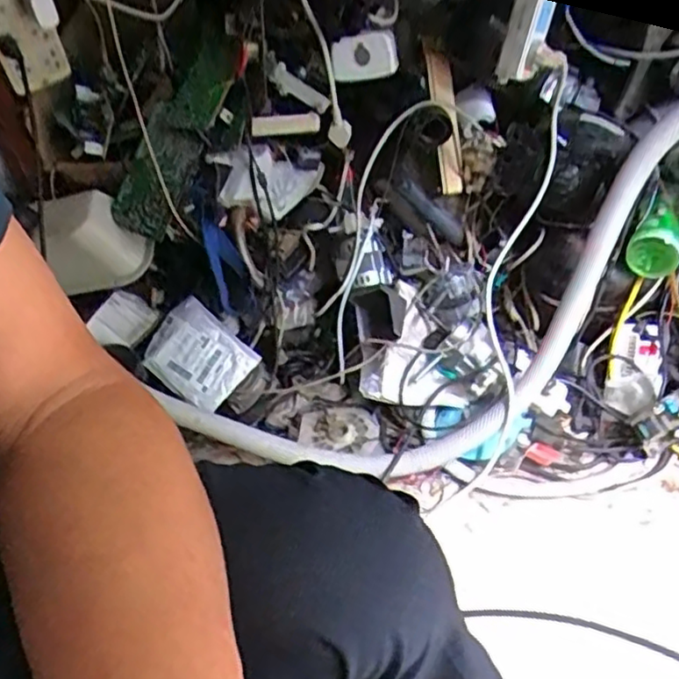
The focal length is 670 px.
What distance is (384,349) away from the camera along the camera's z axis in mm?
981

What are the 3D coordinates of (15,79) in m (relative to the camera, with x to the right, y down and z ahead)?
(-0.426, -0.342, 0.883)

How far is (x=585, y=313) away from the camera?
0.991 metres

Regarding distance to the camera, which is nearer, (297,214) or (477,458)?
(477,458)

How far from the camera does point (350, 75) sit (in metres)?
0.921

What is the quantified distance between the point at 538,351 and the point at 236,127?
543 millimetres

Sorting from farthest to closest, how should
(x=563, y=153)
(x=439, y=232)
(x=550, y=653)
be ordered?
(x=439, y=232) > (x=563, y=153) > (x=550, y=653)

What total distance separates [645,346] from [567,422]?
0.566 ft

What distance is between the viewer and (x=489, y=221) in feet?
3.570

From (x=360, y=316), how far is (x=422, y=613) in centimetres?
69.2

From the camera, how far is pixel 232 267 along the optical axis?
1003 mm

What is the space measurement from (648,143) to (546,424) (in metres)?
0.445

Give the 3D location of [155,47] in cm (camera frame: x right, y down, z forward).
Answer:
(-25.9, -41.1, 94.8)

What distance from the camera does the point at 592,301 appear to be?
0.979 meters

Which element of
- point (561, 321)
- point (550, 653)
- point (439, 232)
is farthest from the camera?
point (439, 232)

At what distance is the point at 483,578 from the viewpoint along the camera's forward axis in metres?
0.877

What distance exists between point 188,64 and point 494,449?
0.682 meters

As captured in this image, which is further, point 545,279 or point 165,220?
point 545,279

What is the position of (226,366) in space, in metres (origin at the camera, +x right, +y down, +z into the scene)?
(-0.168, 0.040, 0.999)

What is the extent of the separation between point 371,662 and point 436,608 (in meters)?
0.052

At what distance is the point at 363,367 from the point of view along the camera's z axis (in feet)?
3.196

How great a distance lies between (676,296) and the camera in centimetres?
99.9

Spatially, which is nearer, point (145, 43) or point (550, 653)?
point (550, 653)
